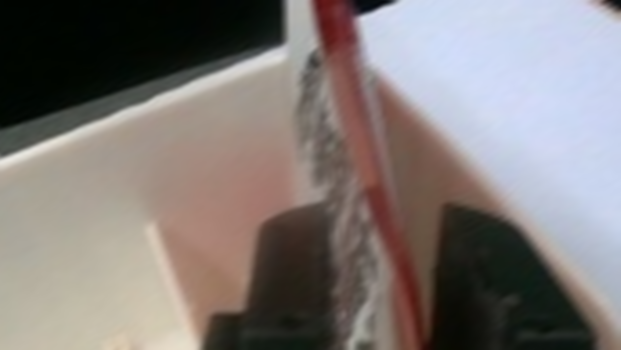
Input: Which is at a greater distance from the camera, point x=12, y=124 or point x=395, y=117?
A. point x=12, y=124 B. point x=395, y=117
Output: A. point x=12, y=124
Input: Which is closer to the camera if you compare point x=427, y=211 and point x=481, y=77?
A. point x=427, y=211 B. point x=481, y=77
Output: A. point x=427, y=211
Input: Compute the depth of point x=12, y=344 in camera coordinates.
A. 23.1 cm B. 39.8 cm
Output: A. 23.1 cm
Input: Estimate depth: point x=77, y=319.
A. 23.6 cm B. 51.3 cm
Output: A. 23.6 cm
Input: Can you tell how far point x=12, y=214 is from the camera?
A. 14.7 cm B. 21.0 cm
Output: B. 21.0 cm
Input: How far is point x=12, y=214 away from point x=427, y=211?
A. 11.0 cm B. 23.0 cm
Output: A. 11.0 cm
